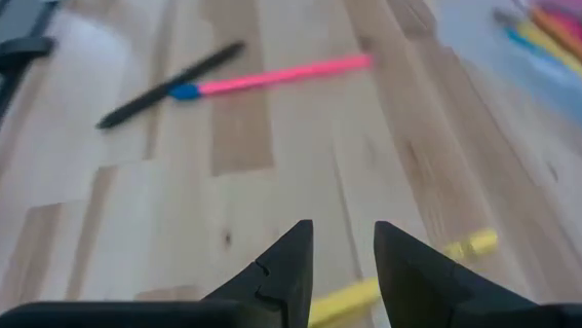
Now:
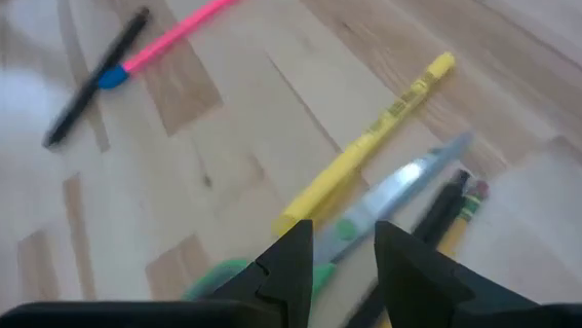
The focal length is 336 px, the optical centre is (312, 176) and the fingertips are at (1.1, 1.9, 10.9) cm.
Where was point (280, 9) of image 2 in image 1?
[360, 106]
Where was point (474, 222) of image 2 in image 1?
out of view
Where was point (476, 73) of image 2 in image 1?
[509, 254]
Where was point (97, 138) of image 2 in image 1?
[147, 141]
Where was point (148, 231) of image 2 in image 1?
[152, 260]
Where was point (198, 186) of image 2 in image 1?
[216, 239]
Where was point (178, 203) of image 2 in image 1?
[191, 245]
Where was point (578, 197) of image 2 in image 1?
out of view
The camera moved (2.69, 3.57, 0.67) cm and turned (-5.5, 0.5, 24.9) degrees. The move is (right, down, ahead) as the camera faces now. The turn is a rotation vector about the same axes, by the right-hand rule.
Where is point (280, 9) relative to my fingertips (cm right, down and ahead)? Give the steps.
Same point in image 1: (360, 106)
Lens distortion: small
With the camera's turn undone = (360, 106) rotated by (5.5, -0.5, -24.9) degrees = (317, 59)
Disparity in y = 59 - 9 = 50 px
Pixels from centre = 59 - 176 = -117 px
Depth = (focal length · move down - pixels from centre · move ahead) / disparity = (336 · 3.57 - (-117) · 0.67) / 50 = (1199.52 - (-78.39)) / 50 = 1277.91 / 50 = 25.6 cm
Right of the camera = (x - centre x) · depth / focal length = (280 - 312) · 25.6 / 336 = -2.4 cm
Down from the camera = (y - centre y) · depth / focal length = (9 - 176) · 25.6 / 336 = -12.7 cm
Offset = (right, down, depth) - fingertips = (-2.4, -12.7, 25.6) - (1.1, 1.9, 10.9) = (-3.5, -14.6, 14.7) cm
Between the fingers? no
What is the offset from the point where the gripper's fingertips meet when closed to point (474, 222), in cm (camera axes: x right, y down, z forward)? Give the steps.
Same point in image 1: out of view, so can't triangulate
Depth by eye ≈ 15.5 cm
Right of the camera = (x - centre x) · depth / focal length = (474 - 312) · 15.5 / 336 = 7.5 cm
Down from the camera = (y - centre y) · depth / focal length = (222 - 176) · 15.5 / 336 = 2.1 cm
Offset = (right, down, depth) - fingertips = (7.5, 2.1, 15.5) - (1.1, 1.9, 10.9) = (6.4, 0.2, 4.6) cm
Between the fingers? no
